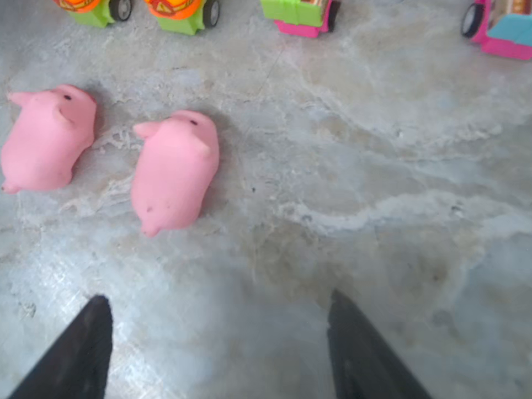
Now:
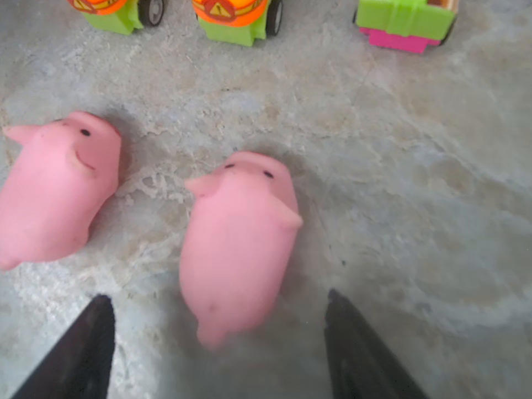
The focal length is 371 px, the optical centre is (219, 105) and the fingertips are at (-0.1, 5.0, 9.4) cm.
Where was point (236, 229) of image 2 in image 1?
[168, 158]
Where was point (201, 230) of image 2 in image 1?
[144, 161]
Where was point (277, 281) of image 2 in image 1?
[198, 195]
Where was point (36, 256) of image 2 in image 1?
[32, 184]
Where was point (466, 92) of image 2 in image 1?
[349, 66]
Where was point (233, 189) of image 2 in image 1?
[167, 131]
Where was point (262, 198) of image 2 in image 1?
[186, 136]
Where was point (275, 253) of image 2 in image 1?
[195, 174]
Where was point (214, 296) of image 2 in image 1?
[151, 203]
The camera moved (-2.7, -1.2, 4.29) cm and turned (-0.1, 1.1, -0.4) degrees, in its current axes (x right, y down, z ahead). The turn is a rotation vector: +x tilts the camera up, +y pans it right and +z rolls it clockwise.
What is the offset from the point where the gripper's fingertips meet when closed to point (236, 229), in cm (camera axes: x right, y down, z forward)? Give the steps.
Match in image 1: (168, 158)
Lens distortion: small
Without the rotation = (168, 158) rotated by (0.1, -1.1, 0.4) degrees = (160, 157)
Shift in x = 160 - 236 = -76 px
Pixels from centre = 160 - 219 = -59 px
Depth = (focal length · move right - pixels from centre · move ahead) / shift = (371 · (-2.7) - (-59) · 4.29) / (-76) = (-1001.7 - (-253.11)) / (-76) = -748.59 / (-76) = 9.8 cm
Right of the camera ≈ 0.5 cm
Down from the camera ≈ 3.1 cm
From the fingertips = (right, down, depth) - fingertips = (0.5, 3.1, 9.8) - (-0.1, 5.0, 9.4) = (0.6, -1.9, 0.4) cm
Between the fingers? maybe
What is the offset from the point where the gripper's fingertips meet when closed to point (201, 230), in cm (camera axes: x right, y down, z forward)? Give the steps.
Match in image 1: (144, 161)
Lens distortion: small
Without the rotation = (144, 161) rotated by (0.1, -1.1, 0.4) degrees = (136, 160)
Shift in y = 160 - 230 = -70 px
Pixels from centre = 160 - 105 = 55 px
Depth = (focal length · move down - pixels from centre · move ahead) / shift = (371 · (-1.2) - 55 · 4.29) / (-70) = (-445.2 - 235.95) / (-70) = -681.15 / (-70) = 9.7 cm
Right of the camera ≈ -0.5 cm
Down from the camera ≈ 3.1 cm
From the fingertips = (right, down, depth) - fingertips = (-0.5, 3.1, 9.7) - (-0.1, 5.0, 9.4) = (-0.4, -1.9, 0.3) cm
Between the fingers? maybe
